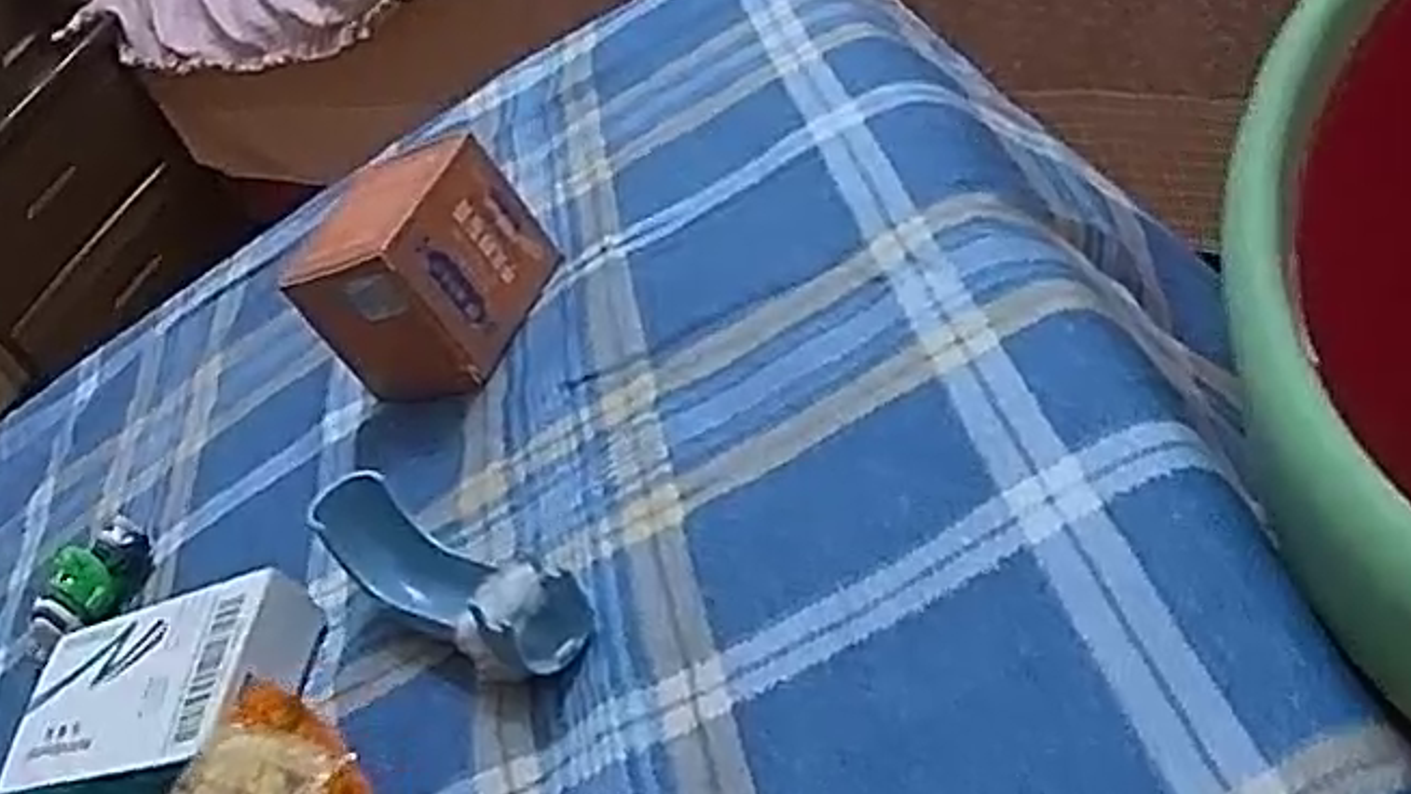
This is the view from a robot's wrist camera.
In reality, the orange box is sixty millimetres wide.
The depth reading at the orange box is two hundred ninety-seven millimetres.
